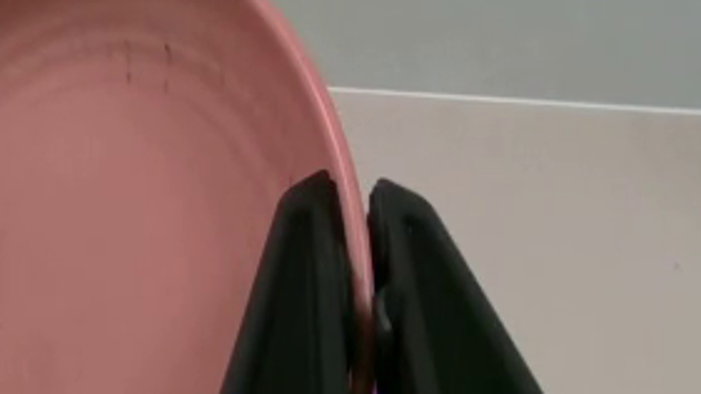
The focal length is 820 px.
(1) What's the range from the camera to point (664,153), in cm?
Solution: 67.4 centimetres
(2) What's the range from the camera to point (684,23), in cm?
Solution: 70.8 centimetres
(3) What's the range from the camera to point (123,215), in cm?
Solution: 16.2 centimetres
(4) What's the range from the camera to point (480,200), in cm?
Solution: 63.4 centimetres
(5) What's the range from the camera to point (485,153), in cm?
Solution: 68.9 centimetres
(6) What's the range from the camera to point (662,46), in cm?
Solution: 72.4 centimetres
